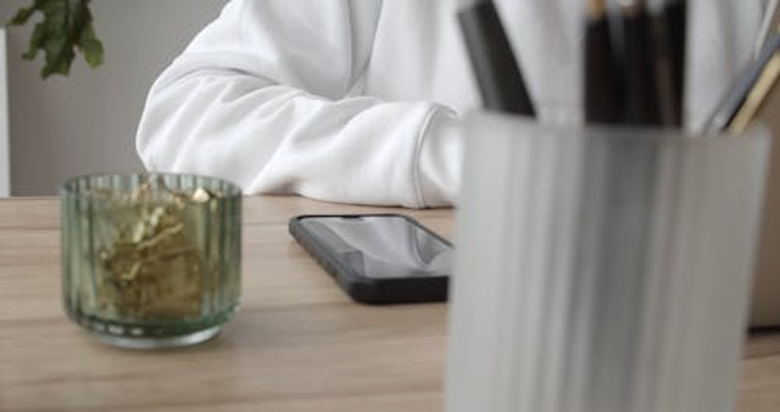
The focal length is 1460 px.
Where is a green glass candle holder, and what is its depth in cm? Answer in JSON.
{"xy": [152, 256], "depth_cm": 63.4}
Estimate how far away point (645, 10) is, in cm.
49.3
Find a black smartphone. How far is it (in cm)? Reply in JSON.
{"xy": [378, 256], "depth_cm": 76.0}
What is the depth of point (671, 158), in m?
0.500
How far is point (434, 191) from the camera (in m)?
0.941
